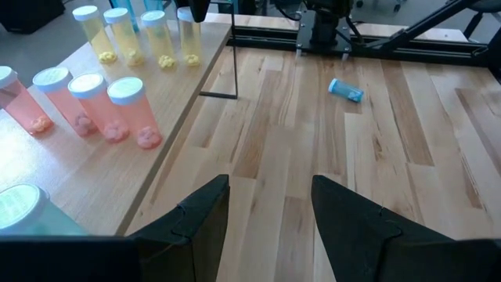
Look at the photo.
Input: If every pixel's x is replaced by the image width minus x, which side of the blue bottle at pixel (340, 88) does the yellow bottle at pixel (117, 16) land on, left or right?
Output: right
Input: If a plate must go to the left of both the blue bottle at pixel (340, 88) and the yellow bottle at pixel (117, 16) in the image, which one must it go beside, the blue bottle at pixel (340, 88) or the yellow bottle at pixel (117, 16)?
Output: the yellow bottle
